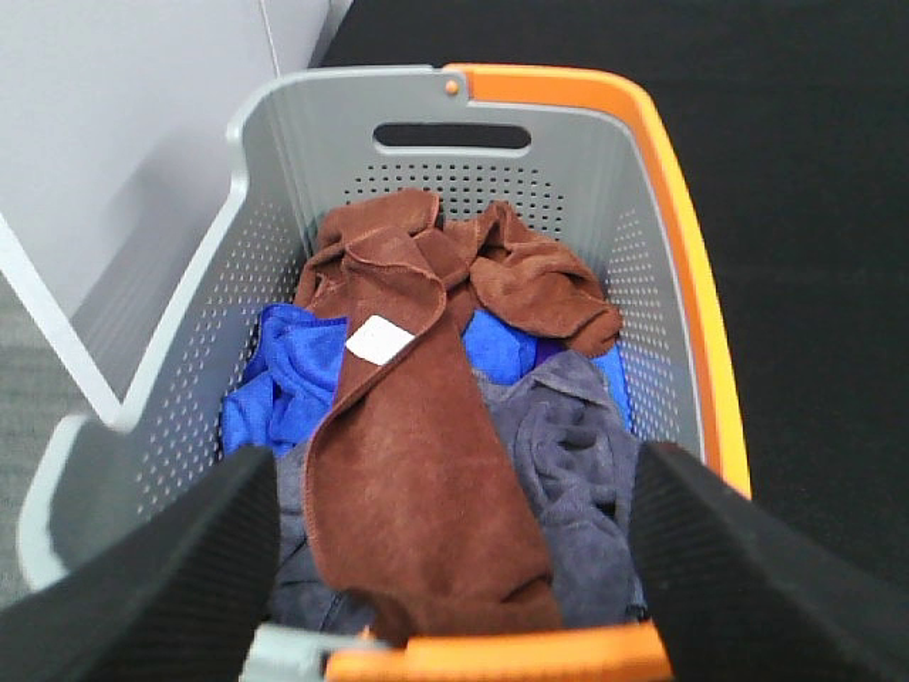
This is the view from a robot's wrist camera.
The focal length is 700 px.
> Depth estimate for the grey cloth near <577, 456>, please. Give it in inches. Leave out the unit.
15.4
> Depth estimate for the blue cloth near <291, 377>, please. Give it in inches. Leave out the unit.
17.1
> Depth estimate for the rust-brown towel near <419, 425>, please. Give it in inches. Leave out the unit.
14.6
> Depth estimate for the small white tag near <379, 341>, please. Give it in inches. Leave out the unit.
16.0
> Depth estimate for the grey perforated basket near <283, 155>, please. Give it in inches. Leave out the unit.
19.3
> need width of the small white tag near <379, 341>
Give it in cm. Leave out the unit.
2.8
